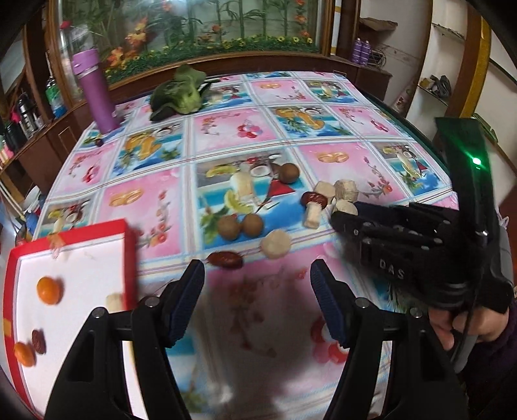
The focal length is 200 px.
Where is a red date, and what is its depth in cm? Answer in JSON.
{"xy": [225, 259], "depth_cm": 16.1}
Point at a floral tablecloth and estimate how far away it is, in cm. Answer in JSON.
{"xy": [323, 106], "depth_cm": 37.4}
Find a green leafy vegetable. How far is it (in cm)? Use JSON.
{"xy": [181, 92], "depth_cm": 29.9}
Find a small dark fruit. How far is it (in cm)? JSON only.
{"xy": [99, 141], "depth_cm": 30.0}
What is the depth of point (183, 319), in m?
0.076
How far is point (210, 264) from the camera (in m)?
0.168
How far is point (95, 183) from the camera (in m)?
0.240
